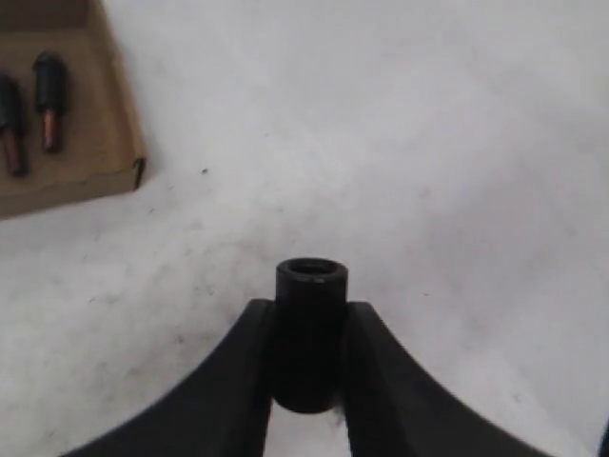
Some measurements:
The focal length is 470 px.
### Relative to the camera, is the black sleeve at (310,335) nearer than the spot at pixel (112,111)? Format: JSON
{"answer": true}

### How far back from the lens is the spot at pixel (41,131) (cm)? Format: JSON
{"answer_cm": 32.8}

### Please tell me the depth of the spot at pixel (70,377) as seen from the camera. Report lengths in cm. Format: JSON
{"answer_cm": 28.1}

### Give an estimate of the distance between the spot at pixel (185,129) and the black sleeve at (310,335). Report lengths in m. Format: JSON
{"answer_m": 0.293}

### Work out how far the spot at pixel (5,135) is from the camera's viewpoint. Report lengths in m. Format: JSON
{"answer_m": 0.313}

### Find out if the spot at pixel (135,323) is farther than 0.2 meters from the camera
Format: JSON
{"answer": true}

